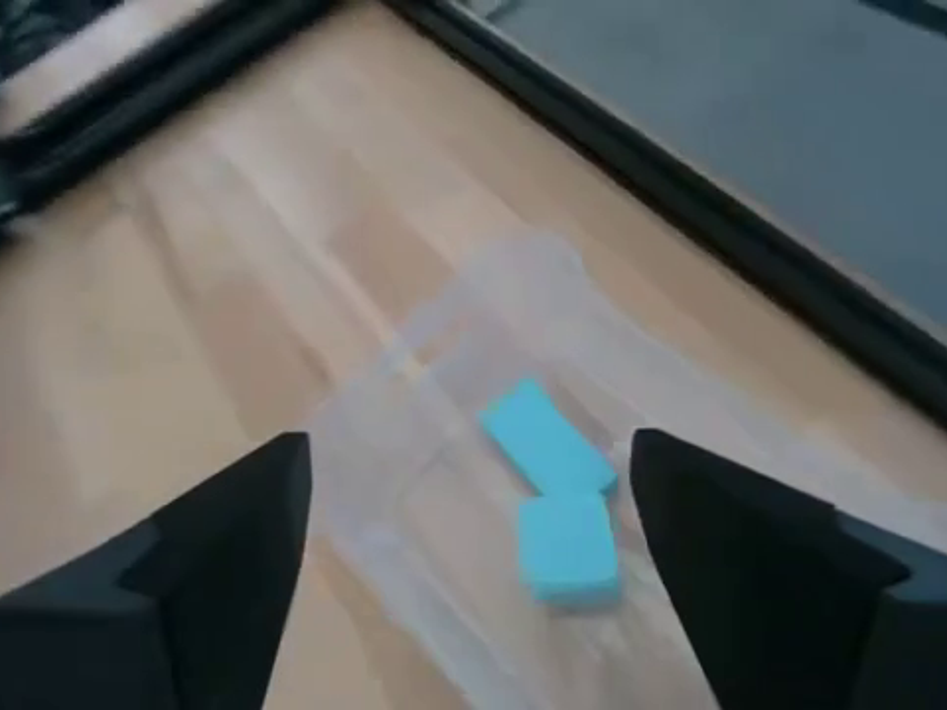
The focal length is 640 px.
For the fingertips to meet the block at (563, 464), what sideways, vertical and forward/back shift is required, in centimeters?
4.8 cm to the right, then 8.4 cm down, then 13.6 cm forward

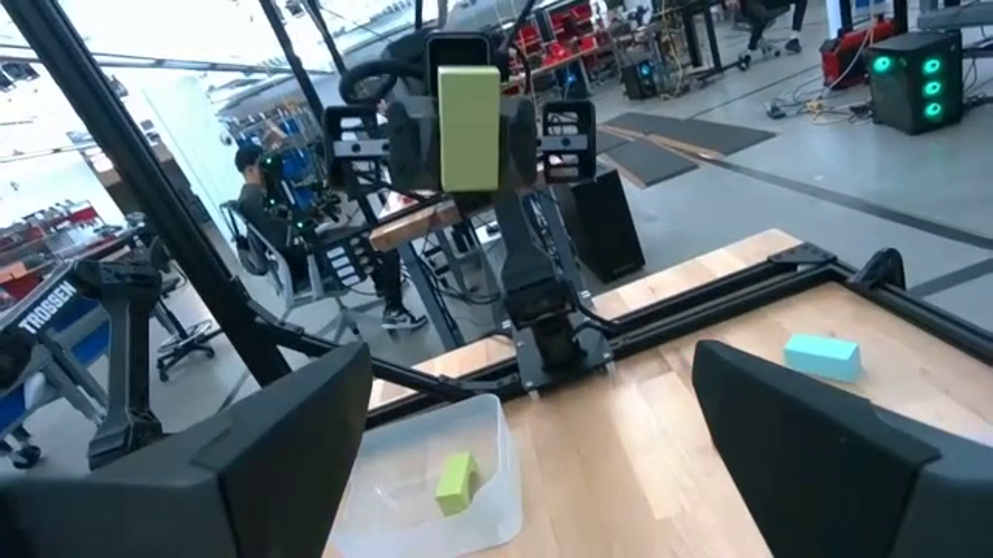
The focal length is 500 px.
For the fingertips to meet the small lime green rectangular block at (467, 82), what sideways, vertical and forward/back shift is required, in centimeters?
2.5 cm to the left, then 5.8 cm up, then 18.5 cm forward

